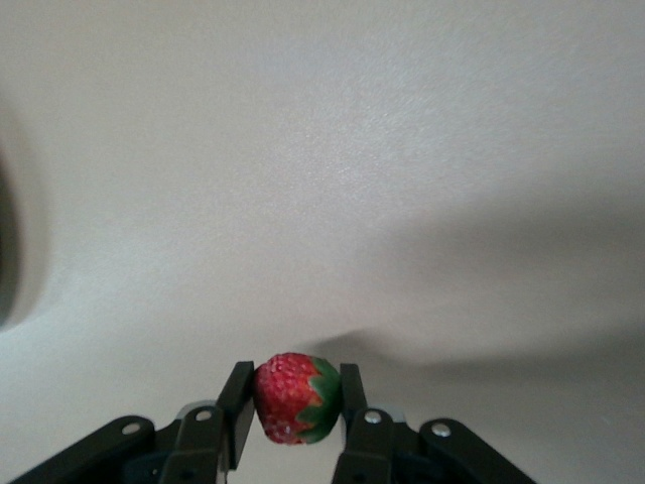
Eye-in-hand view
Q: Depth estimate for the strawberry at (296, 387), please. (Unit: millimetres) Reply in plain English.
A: From the lens, the strawberry at (296, 387) is about 132 mm away.
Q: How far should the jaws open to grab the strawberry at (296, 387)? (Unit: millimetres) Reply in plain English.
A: The strawberry at (296, 387) is approximately 31 mm in width.
